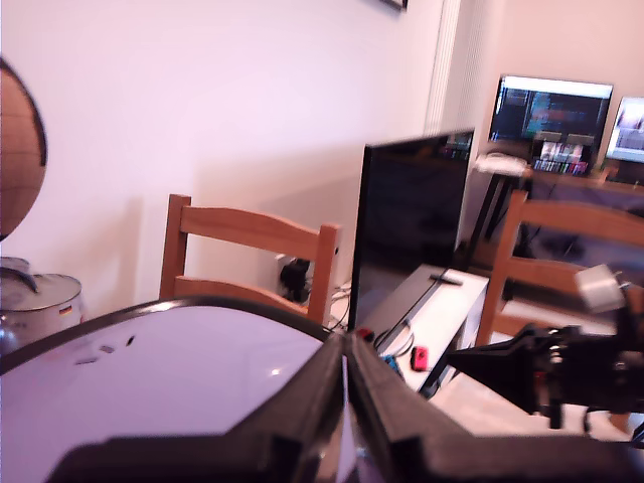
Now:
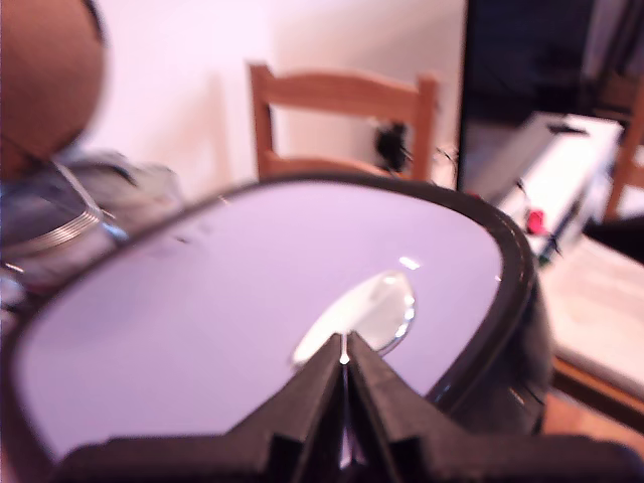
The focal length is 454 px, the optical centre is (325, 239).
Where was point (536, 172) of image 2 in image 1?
[421, 314]
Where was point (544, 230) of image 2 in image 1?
[427, 366]
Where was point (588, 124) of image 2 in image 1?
[463, 278]
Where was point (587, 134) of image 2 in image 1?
[462, 286]
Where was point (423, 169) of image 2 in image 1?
[322, 303]
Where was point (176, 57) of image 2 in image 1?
[101, 180]
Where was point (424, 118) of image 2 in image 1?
[324, 257]
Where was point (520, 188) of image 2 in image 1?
[407, 327]
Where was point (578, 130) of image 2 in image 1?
[456, 282]
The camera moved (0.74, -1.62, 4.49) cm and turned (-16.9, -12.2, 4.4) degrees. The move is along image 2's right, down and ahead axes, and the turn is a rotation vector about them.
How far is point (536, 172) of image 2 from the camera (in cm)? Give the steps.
In image 1: (421, 314)
Lens distortion: small
With the camera's turn undone = (421, 314) rotated by (16.9, 12.2, -4.4) degrees = (529, 167)
Parallax in x = 529 - 536 = -7 px, too small to triangulate
Depth by eye ≈ 112.2 cm
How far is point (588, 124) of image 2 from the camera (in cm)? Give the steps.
In image 1: (463, 278)
Lens distortion: small
With the camera's turn undone = (463, 278) rotated by (16.9, 12.2, -4.4) degrees = (581, 123)
Parallax in x = 581 - 588 = -7 px, too small to triangulate
Depth by eye ≈ 134.0 cm
